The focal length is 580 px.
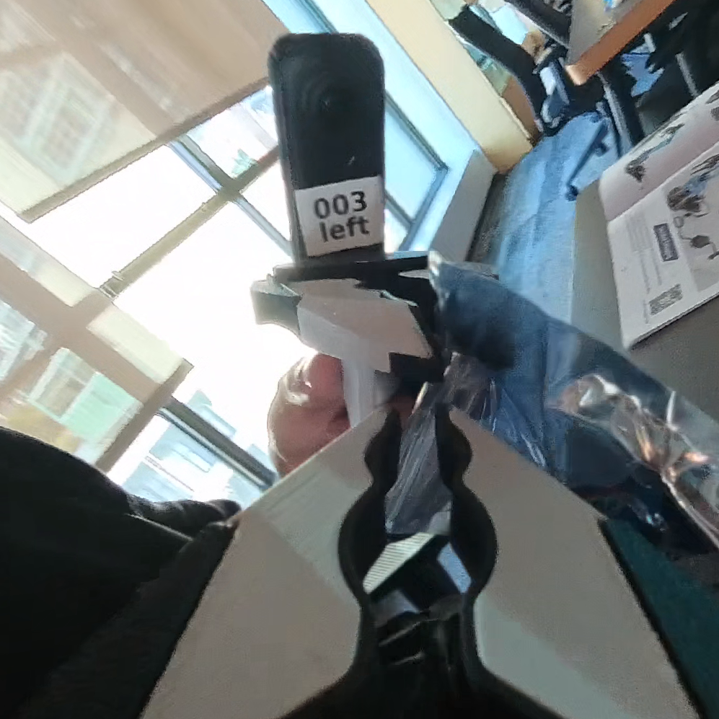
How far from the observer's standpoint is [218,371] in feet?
7.801

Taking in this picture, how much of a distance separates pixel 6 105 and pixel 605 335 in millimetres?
2293

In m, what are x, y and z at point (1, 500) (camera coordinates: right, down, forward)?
(-0.185, 0.078, 0.319)

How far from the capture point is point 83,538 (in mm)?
317

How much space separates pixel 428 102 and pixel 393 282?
4952 millimetres

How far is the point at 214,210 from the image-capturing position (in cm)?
278.0

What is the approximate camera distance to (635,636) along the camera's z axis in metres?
0.066

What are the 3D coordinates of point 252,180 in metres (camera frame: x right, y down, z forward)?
(-0.487, -0.809, 3.090)

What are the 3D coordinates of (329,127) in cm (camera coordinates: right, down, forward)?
(-1.0, -9.0, 26.3)

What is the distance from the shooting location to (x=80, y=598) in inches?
11.54

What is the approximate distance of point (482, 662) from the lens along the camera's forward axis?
2.54 inches

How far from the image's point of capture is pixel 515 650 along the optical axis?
6.6 cm

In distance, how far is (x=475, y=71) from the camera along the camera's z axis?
4561 millimetres

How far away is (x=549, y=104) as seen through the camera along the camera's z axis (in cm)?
287.3
